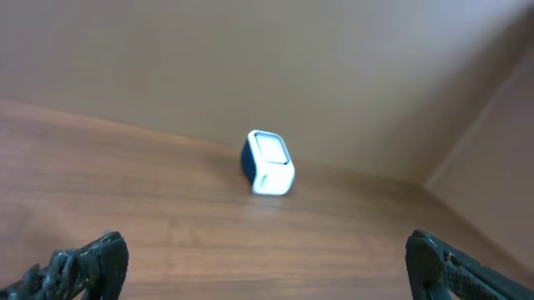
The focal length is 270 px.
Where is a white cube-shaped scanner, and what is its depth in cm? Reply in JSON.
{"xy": [268, 167], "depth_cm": 53.4}
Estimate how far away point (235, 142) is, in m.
0.70
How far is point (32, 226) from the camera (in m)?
0.31
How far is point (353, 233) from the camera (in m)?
0.56
